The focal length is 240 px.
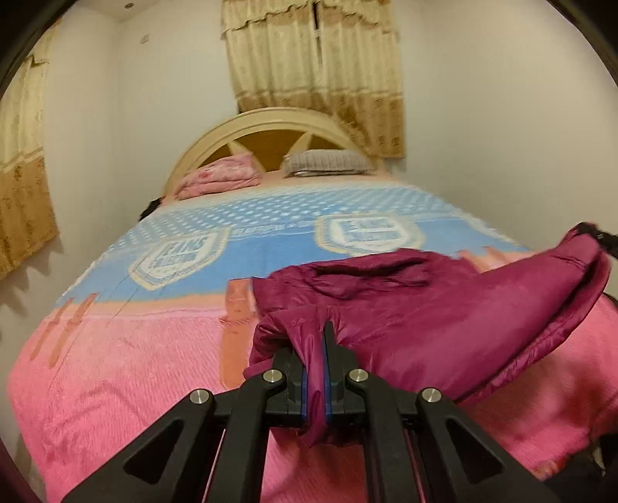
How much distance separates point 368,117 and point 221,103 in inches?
47.11

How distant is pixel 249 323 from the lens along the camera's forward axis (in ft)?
1.269

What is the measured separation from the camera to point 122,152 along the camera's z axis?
147.2 centimetres

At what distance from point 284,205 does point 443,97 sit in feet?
6.430

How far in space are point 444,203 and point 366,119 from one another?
109.7 centimetres

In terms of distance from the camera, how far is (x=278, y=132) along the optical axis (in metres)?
1.636

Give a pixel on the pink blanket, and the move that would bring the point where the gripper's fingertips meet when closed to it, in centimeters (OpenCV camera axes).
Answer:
[135,368], offset (-28.1, 12.8, 14.7)

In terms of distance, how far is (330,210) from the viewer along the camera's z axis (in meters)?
0.867

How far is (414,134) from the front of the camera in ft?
5.807

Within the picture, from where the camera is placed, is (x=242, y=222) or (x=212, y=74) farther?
(x=212, y=74)

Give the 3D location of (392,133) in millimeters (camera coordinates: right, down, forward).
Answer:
(688, -1122, 1700)

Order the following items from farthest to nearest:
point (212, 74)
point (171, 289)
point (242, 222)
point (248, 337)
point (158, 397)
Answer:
point (212, 74) → point (242, 222) → point (171, 289) → point (248, 337) → point (158, 397)

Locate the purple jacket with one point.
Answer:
[425,310]

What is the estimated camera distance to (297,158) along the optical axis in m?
1.525

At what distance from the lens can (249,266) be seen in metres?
0.547

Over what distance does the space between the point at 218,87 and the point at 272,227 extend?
1.598 meters

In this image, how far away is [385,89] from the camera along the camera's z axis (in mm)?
1493

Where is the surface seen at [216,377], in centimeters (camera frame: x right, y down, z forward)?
(-13.1, 15.5, 28.5)

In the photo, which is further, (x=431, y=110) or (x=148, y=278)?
(x=431, y=110)
